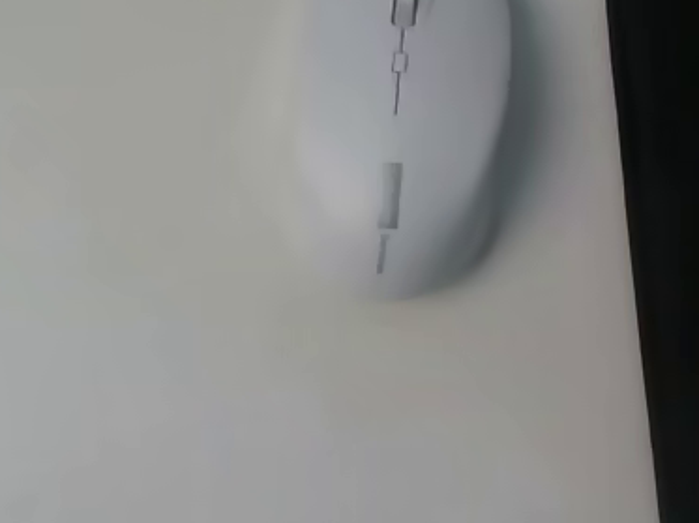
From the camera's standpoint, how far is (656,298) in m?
0.330

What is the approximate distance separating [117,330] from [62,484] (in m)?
0.048

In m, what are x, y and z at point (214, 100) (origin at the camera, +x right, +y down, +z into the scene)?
(-0.040, -0.048, 0.338)

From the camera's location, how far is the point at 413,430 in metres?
0.335

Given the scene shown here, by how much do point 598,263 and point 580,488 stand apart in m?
0.066

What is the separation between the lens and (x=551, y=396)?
33.5 cm

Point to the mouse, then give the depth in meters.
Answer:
(400, 102), 0.311 meters

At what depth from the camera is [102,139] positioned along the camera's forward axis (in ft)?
1.107

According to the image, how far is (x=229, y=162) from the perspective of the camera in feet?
1.107

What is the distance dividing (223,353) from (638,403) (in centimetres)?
12.2

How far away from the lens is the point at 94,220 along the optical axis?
0.336m

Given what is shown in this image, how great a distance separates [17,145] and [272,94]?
7.7 centimetres

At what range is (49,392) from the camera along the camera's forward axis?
0.334m

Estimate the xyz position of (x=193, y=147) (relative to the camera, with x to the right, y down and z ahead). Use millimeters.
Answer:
(-46, -34, 338)

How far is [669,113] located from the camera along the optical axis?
0.331m
